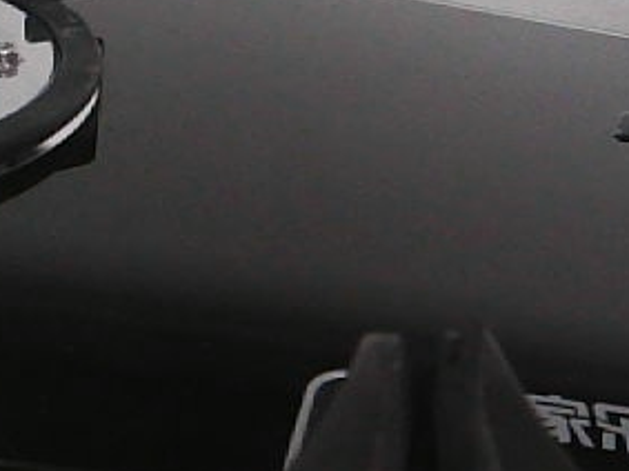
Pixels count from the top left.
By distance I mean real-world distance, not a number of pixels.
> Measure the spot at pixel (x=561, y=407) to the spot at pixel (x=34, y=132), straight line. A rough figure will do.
approximately 16 centimeters
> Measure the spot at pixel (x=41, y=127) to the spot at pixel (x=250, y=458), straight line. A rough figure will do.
approximately 13 centimeters
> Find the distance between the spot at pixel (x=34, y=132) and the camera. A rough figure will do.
approximately 31 centimeters
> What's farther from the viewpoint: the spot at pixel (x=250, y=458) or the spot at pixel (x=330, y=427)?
the spot at pixel (x=250, y=458)
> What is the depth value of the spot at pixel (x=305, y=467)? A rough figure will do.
approximately 9 centimeters
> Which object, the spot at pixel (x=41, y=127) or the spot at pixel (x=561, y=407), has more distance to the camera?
the spot at pixel (x=41, y=127)
